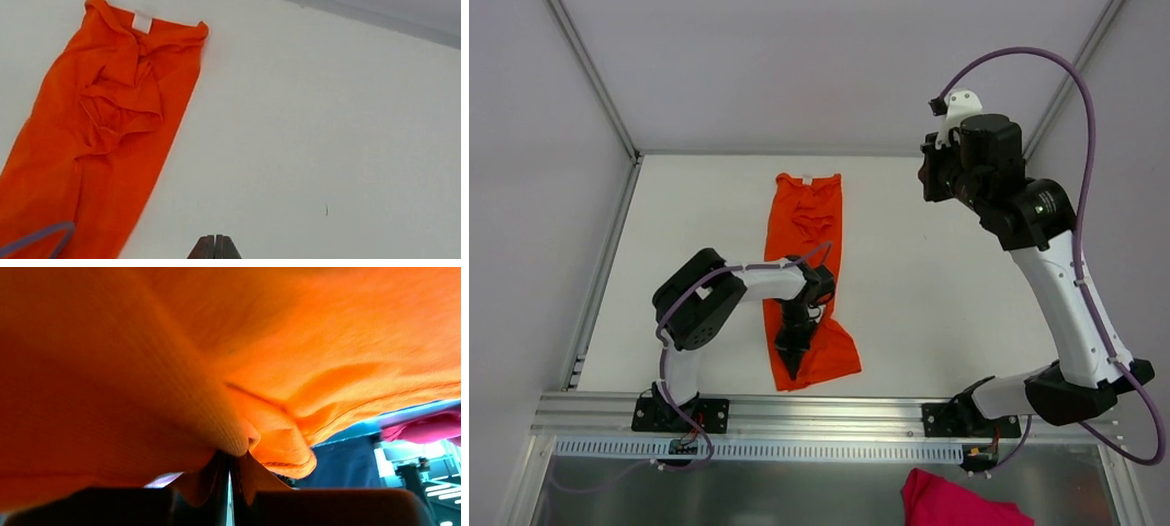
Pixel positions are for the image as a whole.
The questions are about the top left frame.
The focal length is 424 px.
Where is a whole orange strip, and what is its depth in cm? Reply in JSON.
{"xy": [102, 145], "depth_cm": 57.8}
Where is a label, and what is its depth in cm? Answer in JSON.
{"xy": [142, 24], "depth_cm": 64.7}
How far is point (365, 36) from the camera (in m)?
0.678
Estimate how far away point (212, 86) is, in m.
0.636
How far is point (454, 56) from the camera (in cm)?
67.9
